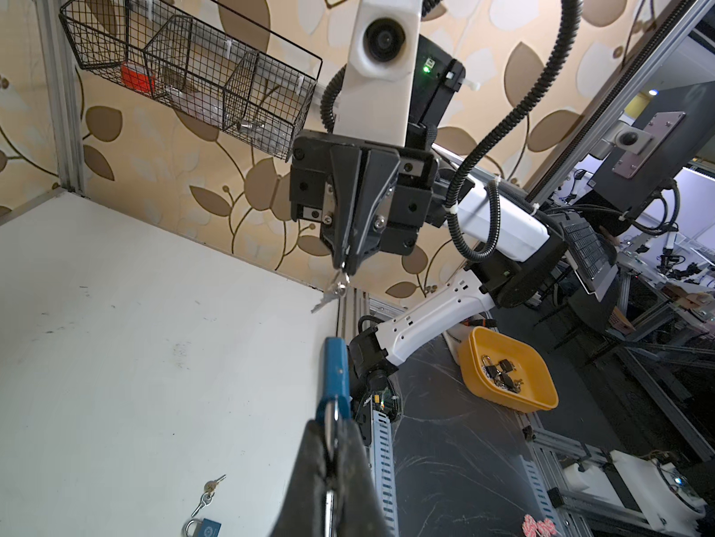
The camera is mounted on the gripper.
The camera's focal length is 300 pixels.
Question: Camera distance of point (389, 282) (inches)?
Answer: Roughly 34.6 in.

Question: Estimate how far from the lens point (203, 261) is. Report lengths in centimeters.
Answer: Roughly 69.1 cm.

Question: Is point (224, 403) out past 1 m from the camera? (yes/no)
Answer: No.

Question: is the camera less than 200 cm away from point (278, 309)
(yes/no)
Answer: Yes.

